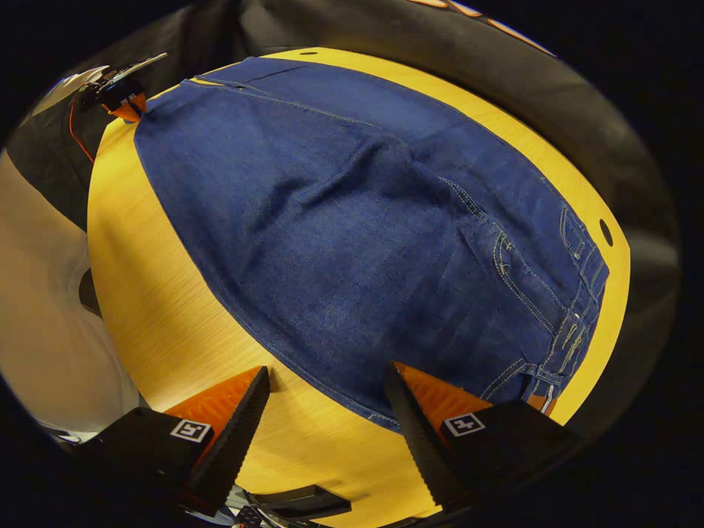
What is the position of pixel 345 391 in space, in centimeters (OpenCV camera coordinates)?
(-0.2, 9.6, 13.7)

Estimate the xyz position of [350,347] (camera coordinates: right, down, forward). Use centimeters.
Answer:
(0.0, 6.1, 14.5)

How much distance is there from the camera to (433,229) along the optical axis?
17.3 centimetres

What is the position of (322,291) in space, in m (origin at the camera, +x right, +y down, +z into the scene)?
(-0.019, 0.021, 0.155)

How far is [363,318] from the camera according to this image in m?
0.15

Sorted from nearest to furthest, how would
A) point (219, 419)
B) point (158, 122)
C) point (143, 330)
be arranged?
1. point (219, 419)
2. point (143, 330)
3. point (158, 122)

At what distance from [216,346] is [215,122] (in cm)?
28.9

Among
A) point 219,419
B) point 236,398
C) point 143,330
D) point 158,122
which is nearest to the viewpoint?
point 219,419

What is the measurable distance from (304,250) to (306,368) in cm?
9.1

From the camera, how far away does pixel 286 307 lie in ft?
0.49

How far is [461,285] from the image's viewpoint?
0.16 m

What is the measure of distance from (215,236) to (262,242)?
42 mm

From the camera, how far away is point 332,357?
5.63 inches

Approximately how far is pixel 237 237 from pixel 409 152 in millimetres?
174

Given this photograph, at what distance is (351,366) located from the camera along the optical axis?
0.466 feet

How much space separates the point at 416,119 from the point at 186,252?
11.40 inches

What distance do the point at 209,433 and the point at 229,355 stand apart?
9.6 cm

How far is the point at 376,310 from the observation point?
15.4 centimetres

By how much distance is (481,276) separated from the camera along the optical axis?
16.3cm

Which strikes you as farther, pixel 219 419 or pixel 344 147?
pixel 344 147

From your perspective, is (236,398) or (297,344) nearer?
(236,398)

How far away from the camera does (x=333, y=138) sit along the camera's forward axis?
19.8cm
